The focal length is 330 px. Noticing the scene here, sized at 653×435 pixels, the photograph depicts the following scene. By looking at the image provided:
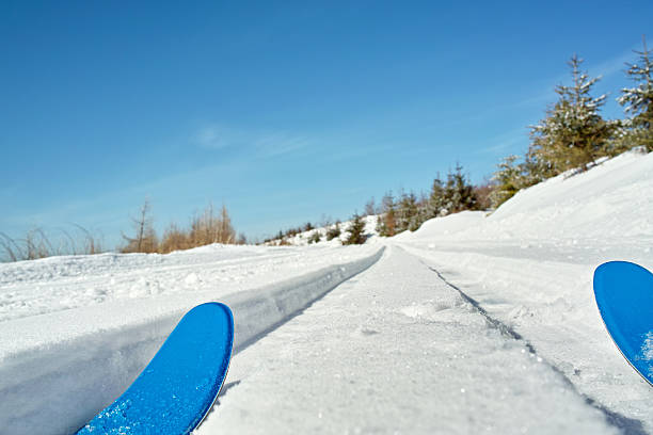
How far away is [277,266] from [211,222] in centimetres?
765

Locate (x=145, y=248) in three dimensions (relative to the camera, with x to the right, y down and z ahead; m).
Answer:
(-4.31, 0.75, 7.91)

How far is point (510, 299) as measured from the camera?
5.79ft

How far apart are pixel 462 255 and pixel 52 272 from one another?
4.89 m

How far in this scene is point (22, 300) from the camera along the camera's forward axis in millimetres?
1907

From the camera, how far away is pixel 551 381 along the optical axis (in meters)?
0.54

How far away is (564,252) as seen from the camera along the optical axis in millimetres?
2756

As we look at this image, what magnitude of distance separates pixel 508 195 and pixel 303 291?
20411mm

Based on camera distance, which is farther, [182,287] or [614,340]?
[182,287]

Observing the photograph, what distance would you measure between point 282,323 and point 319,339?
1.96 feet

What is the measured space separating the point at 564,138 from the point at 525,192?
7.20 feet

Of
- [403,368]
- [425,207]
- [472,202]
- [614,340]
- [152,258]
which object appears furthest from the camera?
[425,207]

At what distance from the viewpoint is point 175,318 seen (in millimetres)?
1191

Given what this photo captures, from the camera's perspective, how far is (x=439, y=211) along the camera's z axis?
29.1 meters

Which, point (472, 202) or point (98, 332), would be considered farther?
point (472, 202)

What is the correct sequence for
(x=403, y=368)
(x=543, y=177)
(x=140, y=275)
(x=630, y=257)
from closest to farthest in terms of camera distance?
(x=403, y=368) → (x=630, y=257) → (x=140, y=275) → (x=543, y=177)

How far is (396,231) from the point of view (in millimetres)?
35000

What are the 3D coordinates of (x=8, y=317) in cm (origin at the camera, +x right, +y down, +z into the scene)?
(-132, 41, 138)

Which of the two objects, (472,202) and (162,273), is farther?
(472,202)

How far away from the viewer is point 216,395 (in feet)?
2.37

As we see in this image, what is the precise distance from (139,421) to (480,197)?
38299 mm

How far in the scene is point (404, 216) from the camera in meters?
35.4

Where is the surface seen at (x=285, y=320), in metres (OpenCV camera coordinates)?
(-0.20, 0.50, 1.62)
